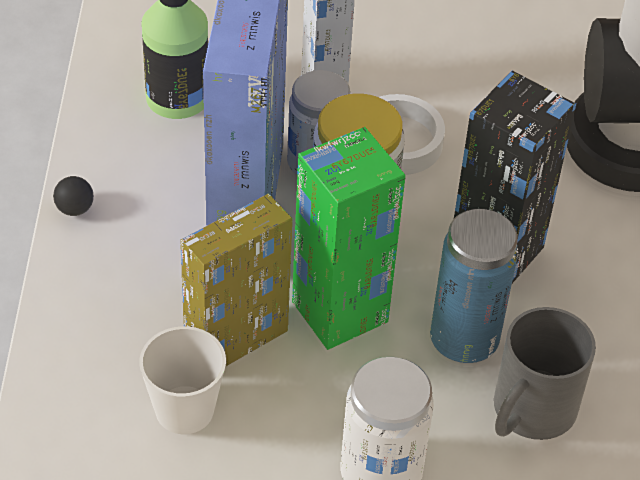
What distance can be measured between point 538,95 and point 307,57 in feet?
1.053

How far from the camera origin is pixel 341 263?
1.444 m

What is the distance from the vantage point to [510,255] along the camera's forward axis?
4.681ft

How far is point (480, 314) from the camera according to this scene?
146.9 centimetres

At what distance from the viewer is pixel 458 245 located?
56.09 inches

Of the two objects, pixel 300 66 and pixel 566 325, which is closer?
pixel 566 325

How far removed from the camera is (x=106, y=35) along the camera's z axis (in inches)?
70.95

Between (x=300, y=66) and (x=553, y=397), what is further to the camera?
(x=300, y=66)

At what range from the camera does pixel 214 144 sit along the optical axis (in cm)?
144.5

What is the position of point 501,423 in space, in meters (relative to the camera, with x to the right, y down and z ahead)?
(0.158, 0.159, 1.422)

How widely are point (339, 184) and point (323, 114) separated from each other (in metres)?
0.159

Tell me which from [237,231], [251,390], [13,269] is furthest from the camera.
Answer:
[13,269]

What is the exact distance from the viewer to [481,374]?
152.5 cm

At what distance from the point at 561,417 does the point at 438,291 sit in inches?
6.20

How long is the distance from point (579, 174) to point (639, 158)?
0.215 ft

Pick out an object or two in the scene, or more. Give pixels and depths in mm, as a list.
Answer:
- box [346,236]: 1419 mm
- mug [545,353]: 1506 mm

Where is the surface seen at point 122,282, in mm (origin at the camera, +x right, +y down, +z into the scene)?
(-191, 41, 1579)

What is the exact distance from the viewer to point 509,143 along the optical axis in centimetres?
145.4
